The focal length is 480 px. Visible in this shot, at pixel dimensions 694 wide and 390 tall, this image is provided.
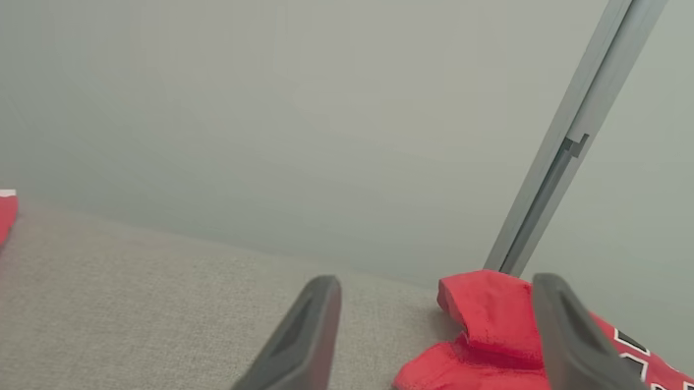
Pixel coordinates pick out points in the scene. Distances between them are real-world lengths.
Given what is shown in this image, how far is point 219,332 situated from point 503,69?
18.31 inches

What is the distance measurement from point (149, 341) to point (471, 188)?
1.566 feet

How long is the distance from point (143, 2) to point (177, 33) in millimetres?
41

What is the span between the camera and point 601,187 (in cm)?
65.4

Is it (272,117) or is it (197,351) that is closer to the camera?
(197,351)

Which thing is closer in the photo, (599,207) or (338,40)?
(338,40)

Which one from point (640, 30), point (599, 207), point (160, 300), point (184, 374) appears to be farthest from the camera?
point (599, 207)

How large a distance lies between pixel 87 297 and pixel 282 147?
0.36m

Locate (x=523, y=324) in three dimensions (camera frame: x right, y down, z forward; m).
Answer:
(0.114, 0.084, 0.296)

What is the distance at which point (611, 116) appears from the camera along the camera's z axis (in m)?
0.62

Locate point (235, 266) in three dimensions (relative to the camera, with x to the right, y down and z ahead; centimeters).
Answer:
(-7.8, 5.2, 36.4)

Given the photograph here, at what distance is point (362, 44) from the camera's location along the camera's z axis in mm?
581

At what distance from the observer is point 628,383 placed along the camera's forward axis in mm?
64

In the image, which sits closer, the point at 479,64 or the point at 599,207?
the point at 479,64

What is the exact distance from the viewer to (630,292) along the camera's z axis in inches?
28.48

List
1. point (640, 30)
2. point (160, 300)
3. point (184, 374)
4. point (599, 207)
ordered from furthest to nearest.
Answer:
point (599, 207), point (640, 30), point (160, 300), point (184, 374)

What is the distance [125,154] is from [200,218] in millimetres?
109

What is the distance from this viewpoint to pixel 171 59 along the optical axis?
1.931ft

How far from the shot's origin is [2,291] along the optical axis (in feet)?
0.91

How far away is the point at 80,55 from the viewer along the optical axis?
585mm

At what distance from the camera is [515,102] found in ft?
1.98

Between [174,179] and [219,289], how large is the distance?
1.133ft

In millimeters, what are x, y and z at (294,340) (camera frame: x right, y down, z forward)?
(-9, 26, 86)
